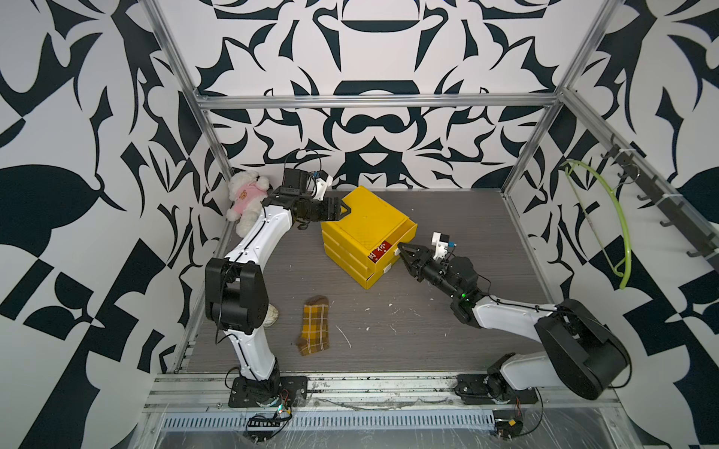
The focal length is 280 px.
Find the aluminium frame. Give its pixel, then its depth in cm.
(562, 100), 90.5 cm
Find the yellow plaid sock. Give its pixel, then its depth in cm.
(315, 338), 83.2 cm
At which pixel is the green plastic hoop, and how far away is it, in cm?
(576, 163), 84.7 cm
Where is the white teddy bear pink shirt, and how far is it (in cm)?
(247, 189), 109.3 cm
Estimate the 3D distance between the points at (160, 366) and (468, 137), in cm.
124.5
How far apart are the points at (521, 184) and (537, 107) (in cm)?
31.8
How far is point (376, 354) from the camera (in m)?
0.82
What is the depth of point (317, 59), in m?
0.86
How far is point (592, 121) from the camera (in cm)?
78.6
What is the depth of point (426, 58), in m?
0.86
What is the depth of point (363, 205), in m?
0.89
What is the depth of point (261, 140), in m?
1.08
